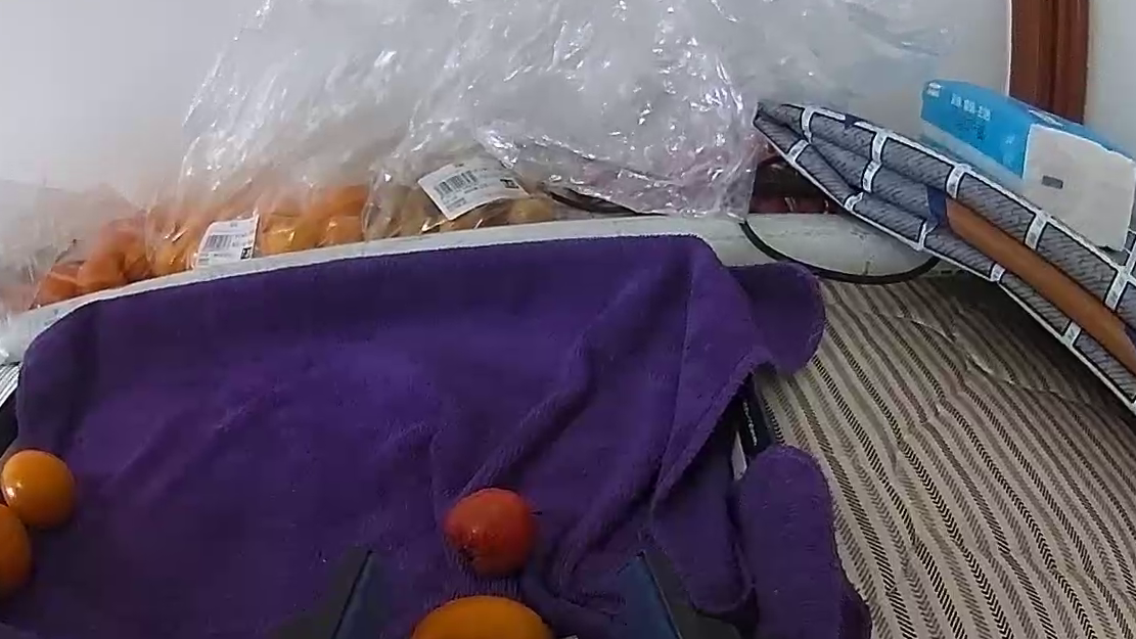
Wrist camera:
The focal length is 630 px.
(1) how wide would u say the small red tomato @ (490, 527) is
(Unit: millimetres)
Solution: Approximately 21 millimetres.
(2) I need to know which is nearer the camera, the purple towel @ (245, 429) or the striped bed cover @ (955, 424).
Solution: The striped bed cover is nearer the lens.
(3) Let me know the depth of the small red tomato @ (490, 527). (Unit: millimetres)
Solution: It's roughly 160 millimetres from the lens.
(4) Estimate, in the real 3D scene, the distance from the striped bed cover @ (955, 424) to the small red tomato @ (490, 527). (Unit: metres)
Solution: Straight line: 0.179 metres.
